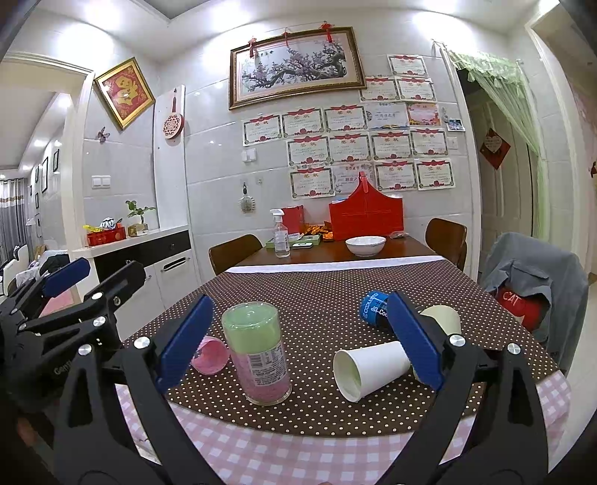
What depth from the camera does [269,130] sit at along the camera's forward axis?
4.844ft

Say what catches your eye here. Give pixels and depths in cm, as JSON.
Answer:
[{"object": "blue tube", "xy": [373, 310], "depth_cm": 38.8}, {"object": "white paper cup", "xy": [369, 369], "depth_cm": 22.4}]

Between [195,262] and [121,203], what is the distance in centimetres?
77.0

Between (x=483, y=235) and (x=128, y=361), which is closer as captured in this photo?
(x=128, y=361)

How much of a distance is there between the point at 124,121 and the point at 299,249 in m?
1.661

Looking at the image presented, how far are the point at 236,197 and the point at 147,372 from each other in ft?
5.298

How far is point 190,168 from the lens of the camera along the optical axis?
1630 millimetres

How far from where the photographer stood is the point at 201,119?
5.086ft

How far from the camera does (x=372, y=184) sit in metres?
1.412

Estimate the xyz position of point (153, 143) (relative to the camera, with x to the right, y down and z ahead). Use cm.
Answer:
(-129.7, -76.1, 163.3)

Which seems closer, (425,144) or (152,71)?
(425,144)

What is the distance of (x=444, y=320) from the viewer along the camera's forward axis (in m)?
0.263

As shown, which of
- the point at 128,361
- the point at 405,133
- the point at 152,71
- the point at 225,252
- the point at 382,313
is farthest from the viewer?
the point at 152,71

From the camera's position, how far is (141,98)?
1.386 metres

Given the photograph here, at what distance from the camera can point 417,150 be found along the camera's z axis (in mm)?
1317

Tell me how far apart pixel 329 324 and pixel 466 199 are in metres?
1.452

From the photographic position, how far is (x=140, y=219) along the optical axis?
1.235 meters

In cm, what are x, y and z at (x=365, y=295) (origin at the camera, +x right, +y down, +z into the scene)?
(16.7, 16.7, 55.7)
